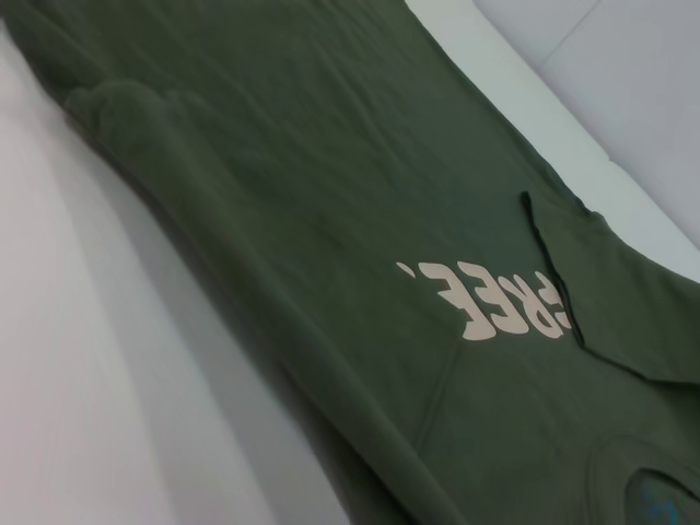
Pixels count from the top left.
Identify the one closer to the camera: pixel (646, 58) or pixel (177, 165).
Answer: Pixel (177, 165).
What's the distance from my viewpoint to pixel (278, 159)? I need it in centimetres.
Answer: 35.2 centimetres.
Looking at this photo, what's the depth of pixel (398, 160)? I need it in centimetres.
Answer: 45.4 centimetres.
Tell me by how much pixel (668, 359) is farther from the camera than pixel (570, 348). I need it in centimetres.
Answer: 7.7 centimetres.
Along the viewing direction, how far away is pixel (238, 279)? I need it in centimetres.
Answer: 24.2 centimetres.
